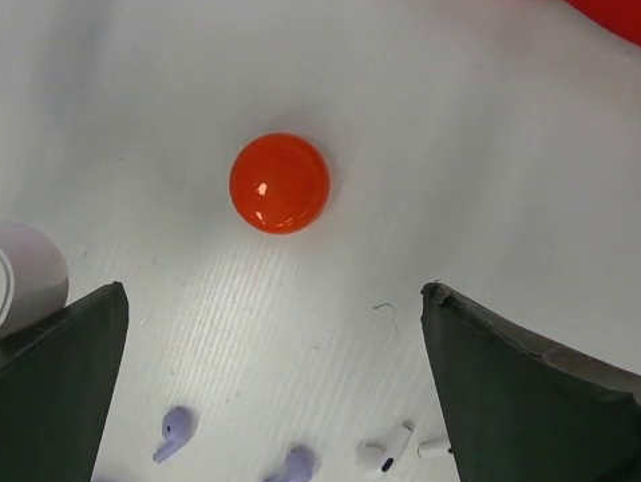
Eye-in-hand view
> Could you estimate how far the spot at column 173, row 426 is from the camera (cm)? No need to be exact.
About 27 cm.
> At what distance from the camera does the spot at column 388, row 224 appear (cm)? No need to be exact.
About 26 cm.
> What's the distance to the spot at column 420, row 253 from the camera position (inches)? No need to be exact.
About 10 in.
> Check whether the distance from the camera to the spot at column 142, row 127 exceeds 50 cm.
Nope.
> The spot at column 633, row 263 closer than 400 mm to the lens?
Yep.
